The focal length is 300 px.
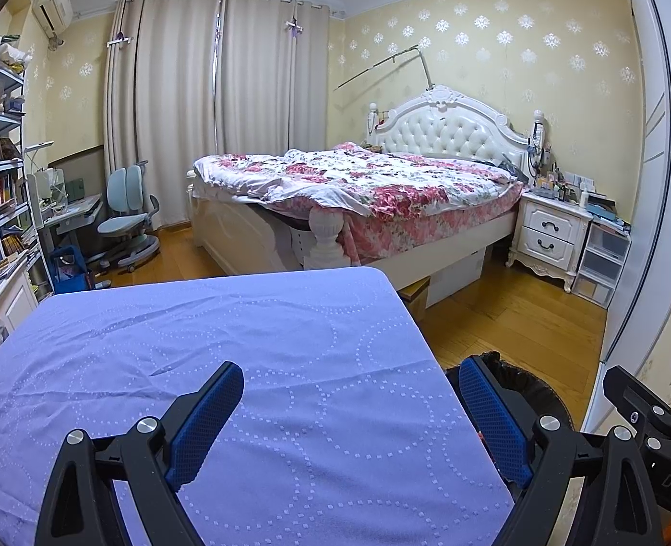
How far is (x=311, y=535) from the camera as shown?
0.477 feet

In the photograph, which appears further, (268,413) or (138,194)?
(138,194)

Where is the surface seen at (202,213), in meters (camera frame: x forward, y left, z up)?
(1.963, 0.966, 0.435)

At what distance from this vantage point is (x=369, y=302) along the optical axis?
1.376ft

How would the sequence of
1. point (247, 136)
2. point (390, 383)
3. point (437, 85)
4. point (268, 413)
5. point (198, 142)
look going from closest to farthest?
point (268, 413), point (390, 383), point (437, 85), point (198, 142), point (247, 136)

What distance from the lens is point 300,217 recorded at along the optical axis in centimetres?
83.2

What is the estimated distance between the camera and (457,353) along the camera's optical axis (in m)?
1.136

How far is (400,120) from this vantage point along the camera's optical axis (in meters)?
2.666

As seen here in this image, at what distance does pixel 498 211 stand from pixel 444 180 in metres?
0.505

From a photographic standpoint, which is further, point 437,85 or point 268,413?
point 437,85

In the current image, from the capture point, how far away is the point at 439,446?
0.682ft

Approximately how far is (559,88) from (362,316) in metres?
2.474

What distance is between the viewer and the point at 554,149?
1659mm

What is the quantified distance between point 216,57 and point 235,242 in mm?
2205

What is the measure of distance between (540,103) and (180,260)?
3.087 m

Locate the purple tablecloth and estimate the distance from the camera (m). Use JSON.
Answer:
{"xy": [231, 345], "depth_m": 0.341}

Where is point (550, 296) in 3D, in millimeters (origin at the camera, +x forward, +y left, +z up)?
(1515, -1369, -140)

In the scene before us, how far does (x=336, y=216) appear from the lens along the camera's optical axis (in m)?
0.752
